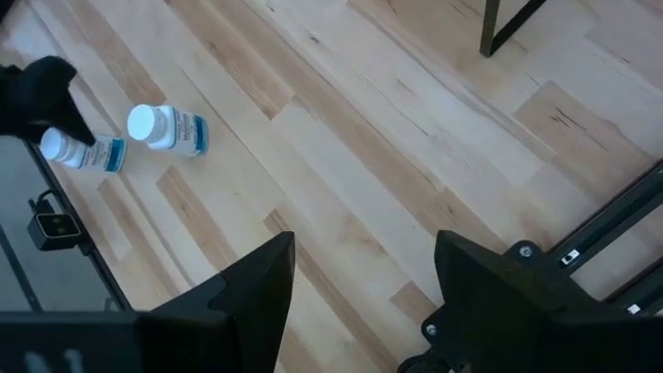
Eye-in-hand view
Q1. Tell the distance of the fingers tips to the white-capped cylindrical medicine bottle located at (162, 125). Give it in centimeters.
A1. 33.2 centimeters

